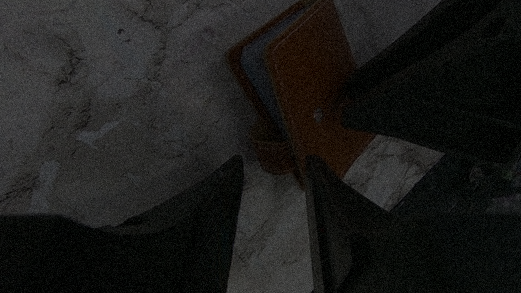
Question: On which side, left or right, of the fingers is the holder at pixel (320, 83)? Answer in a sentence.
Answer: I'm going with right.

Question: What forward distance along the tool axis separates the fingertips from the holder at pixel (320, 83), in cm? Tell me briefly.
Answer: 4.1 centimeters or so.

